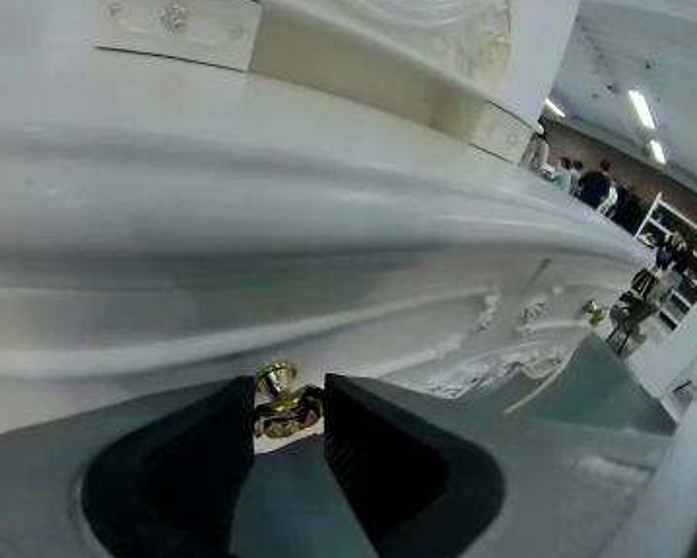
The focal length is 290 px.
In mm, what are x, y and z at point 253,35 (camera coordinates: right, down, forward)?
(-93, -257, 236)

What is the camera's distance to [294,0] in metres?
0.224

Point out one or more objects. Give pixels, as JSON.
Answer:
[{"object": "small brass drawer knob", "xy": [280, 407]}]

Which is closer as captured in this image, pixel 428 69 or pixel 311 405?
pixel 311 405

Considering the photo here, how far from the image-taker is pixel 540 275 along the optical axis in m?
0.220

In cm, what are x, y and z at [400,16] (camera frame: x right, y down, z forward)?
(10.3, -41.5, 36.5)

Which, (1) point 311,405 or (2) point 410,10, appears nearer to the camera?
(1) point 311,405

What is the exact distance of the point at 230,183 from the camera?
0.044m

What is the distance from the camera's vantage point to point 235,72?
0.248 metres

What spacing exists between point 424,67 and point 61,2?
0.508 metres

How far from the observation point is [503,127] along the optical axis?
1.535 ft

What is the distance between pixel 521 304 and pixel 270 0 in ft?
1.233

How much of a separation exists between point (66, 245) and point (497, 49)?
28.80 inches

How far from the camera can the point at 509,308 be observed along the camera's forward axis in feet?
0.754

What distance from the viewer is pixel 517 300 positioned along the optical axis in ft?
0.752

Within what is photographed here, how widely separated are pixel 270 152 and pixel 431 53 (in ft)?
1.851

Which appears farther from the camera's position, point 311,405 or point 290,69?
point 290,69

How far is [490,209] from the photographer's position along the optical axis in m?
0.097
